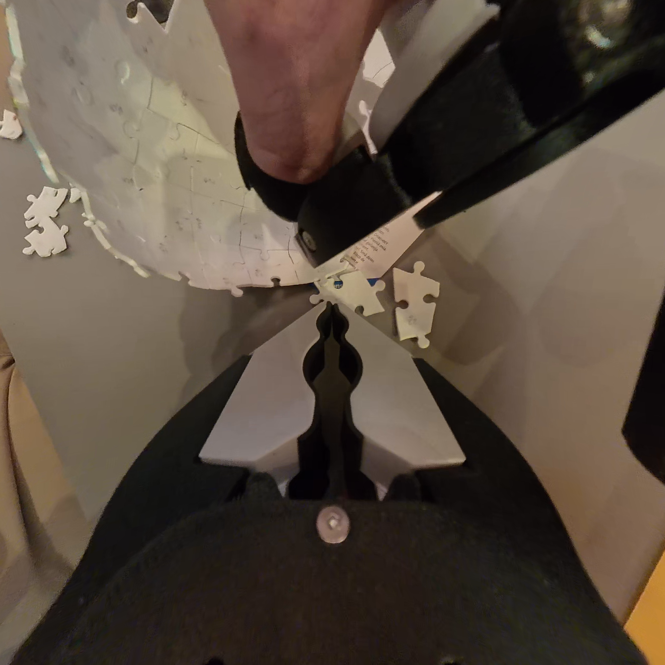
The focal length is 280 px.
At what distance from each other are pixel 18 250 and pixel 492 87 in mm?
315

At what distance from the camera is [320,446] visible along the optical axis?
0.459ft

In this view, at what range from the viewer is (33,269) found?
0.204 m

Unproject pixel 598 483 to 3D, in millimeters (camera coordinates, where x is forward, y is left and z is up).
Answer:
(117, -111, -63)

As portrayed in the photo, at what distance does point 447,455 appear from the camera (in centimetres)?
6.5

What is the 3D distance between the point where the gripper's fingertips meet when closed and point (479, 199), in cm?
10.9

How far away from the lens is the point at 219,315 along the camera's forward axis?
169 millimetres

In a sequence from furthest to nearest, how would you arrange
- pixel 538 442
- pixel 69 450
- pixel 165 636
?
pixel 69 450 → pixel 538 442 → pixel 165 636

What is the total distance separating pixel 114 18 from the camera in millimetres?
85

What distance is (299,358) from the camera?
94mm

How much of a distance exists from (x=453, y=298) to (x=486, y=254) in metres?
0.031

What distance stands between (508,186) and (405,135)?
0.018 metres

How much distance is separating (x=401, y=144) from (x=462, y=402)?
0.215ft

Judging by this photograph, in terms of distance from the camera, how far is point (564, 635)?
3.8 cm

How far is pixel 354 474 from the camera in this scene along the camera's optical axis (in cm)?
13.4

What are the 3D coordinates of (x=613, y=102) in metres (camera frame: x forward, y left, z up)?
(0.030, -0.030, 0.025)

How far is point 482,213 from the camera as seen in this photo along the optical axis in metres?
0.155

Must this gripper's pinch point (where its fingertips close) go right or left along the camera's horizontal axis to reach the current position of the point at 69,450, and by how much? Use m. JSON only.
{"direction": "left", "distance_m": 0.154}

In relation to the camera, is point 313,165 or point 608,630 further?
point 313,165

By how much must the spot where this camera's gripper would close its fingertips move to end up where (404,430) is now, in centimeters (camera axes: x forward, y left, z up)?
(-8.1, -1.8, -4.0)

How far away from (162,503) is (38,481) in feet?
0.751

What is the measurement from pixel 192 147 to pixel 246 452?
0.130m

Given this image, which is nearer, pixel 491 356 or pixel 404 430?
pixel 404 430

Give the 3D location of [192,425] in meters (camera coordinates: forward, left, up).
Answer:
(0.072, 0.036, -0.024)

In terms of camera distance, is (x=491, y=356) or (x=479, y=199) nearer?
(x=479, y=199)

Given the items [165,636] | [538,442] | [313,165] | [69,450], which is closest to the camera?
[165,636]

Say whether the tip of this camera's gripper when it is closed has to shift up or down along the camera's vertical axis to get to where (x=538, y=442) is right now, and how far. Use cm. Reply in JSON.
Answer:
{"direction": "down", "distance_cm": 6.4}
